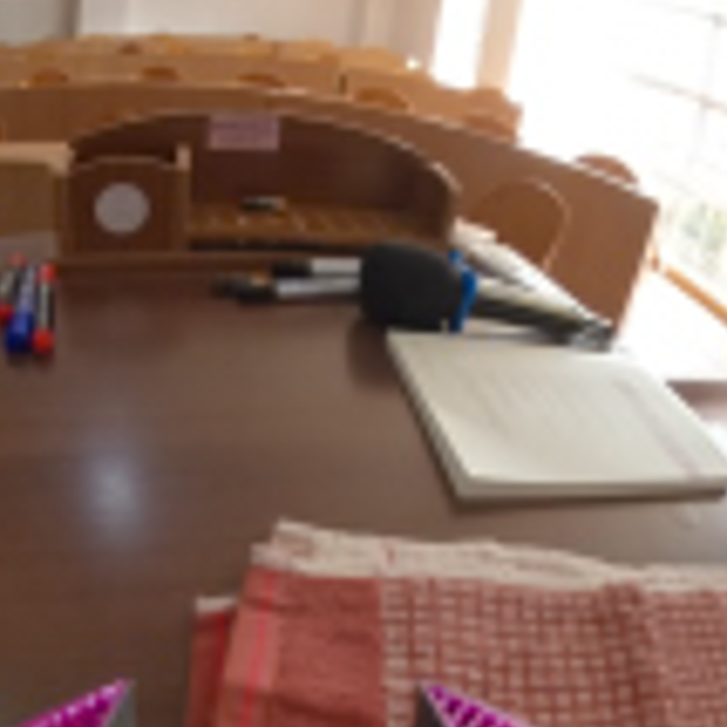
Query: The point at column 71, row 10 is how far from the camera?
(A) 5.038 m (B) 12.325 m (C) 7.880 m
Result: (A) 5.038 m
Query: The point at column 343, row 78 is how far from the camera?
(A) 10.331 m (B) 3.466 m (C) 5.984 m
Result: (B) 3.466 m
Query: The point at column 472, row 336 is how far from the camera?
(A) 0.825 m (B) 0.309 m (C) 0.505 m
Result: (C) 0.505 m
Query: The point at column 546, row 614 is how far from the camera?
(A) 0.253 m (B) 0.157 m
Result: (A) 0.253 m
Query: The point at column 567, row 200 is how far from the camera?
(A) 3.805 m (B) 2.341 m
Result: (B) 2.341 m
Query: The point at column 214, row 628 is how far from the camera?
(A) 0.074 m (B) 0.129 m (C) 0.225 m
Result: (C) 0.225 m
